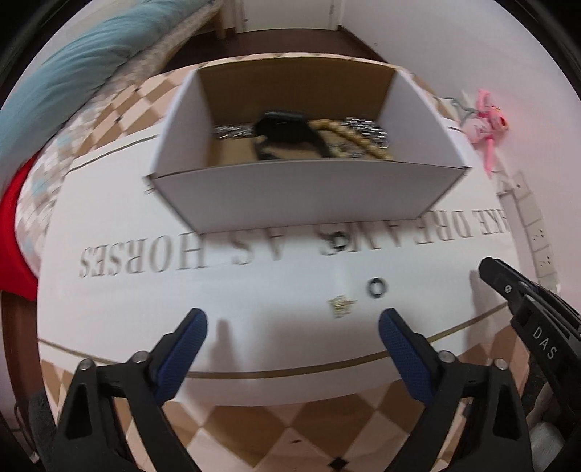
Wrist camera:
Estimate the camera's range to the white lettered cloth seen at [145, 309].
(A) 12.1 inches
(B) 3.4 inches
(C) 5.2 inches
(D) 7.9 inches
(C)
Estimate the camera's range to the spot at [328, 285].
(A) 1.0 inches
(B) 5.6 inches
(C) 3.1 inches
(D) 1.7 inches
(B)
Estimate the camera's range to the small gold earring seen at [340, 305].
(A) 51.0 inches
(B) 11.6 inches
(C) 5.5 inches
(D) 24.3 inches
(C)
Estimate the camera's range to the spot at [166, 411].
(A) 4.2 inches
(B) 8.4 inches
(A)
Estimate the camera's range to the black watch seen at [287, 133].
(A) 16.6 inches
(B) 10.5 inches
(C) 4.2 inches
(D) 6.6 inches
(D)
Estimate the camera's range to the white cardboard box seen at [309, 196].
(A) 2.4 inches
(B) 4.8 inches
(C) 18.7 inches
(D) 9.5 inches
(B)
